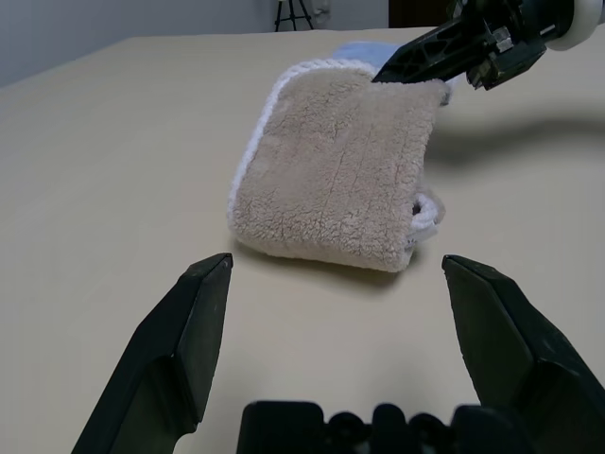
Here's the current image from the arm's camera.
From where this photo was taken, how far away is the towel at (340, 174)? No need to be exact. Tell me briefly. The towel at (340, 174) lies at roughly 22 cm from the camera.
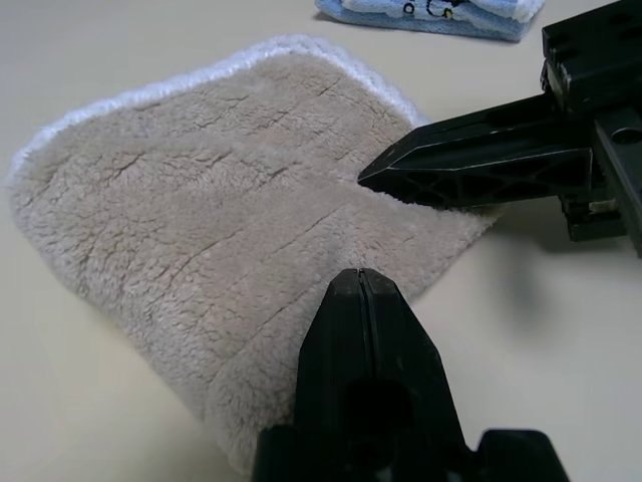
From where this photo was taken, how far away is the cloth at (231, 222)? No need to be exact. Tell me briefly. The cloth at (231, 222) lies at roughly 18 cm from the camera.
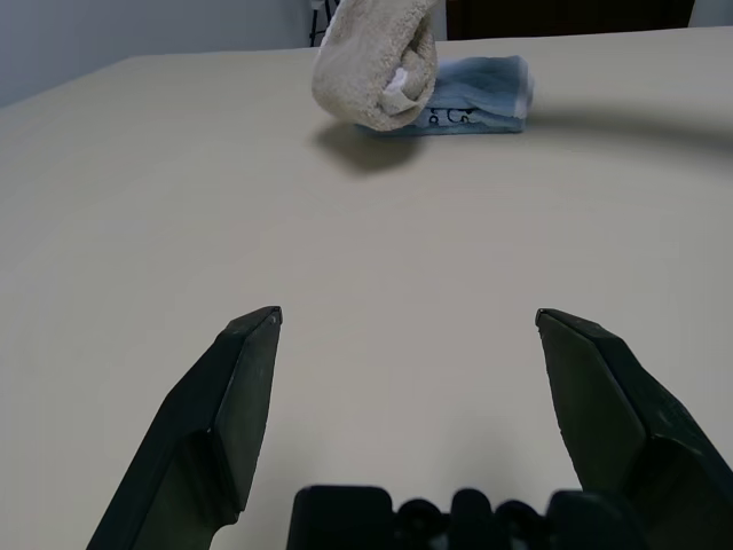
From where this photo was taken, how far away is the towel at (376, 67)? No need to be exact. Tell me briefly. The towel at (376, 67) lies at roughly 37 cm from the camera.
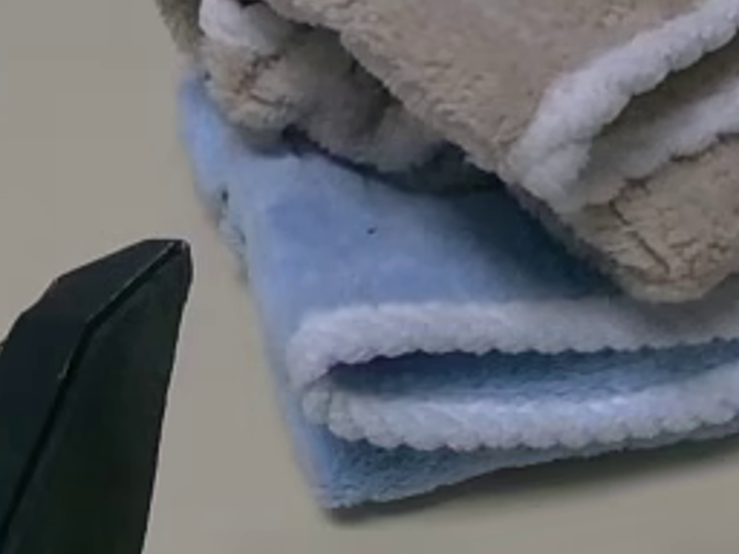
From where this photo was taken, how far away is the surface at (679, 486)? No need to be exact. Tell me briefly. The surface at (679, 486) lies at roughly 21 cm from the camera.
